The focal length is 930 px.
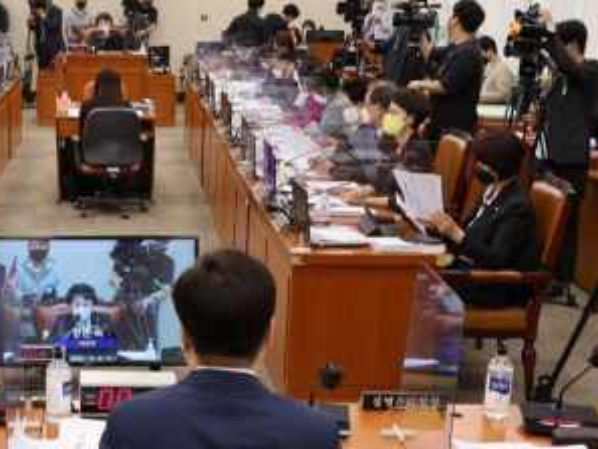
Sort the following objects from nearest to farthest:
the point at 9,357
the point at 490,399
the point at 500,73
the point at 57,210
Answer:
1. the point at 9,357
2. the point at 490,399
3. the point at 57,210
4. the point at 500,73

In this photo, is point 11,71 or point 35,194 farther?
point 11,71

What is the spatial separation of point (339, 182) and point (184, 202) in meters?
3.16

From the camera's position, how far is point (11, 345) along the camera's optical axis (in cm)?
213

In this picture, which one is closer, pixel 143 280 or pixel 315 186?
pixel 143 280

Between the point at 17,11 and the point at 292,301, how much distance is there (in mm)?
10994

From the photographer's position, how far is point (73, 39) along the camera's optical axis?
12295 mm

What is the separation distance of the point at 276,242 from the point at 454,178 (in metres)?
1.51

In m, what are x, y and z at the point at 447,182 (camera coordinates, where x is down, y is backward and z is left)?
(-0.23, -5.26, -0.81)

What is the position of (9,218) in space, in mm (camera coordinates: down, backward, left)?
(-47, -7002, 2254)

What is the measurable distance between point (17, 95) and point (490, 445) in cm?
848

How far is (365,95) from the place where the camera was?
225 inches

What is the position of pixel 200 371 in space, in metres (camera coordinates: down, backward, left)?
(0.25, -1.57, 0.17)

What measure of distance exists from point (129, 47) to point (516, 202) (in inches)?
331

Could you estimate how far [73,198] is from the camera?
7.60m

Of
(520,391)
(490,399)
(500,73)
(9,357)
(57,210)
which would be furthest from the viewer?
(500,73)

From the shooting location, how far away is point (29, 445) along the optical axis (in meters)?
2.12

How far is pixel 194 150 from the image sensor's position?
366 inches

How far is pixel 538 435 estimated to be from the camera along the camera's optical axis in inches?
97.4

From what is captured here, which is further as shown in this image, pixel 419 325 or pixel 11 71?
pixel 11 71

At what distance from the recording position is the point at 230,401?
1.54 metres

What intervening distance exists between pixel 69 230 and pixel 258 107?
5.98 feet

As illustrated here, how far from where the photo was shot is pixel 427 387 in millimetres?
2211
